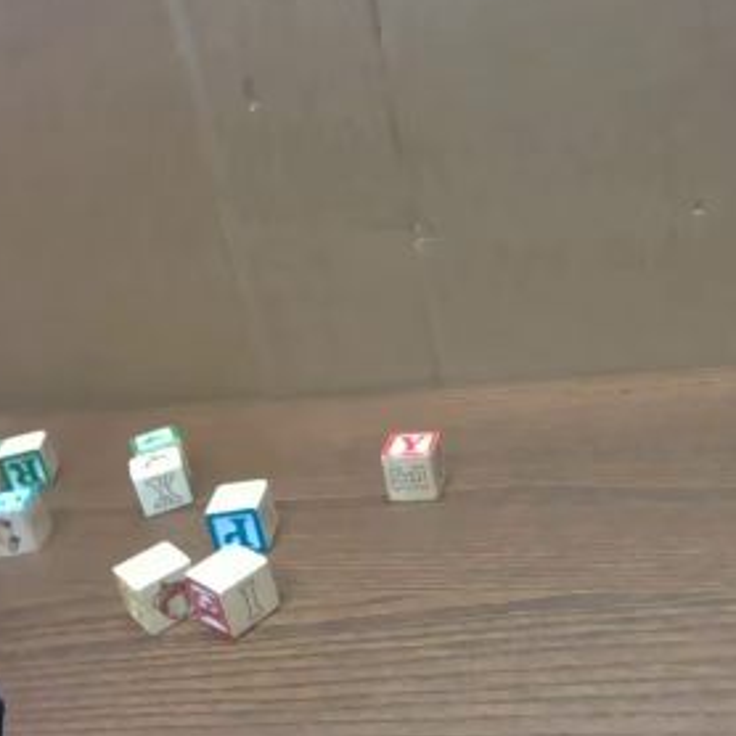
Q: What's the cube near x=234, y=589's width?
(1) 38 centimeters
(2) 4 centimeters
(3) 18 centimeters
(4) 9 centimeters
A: (2)
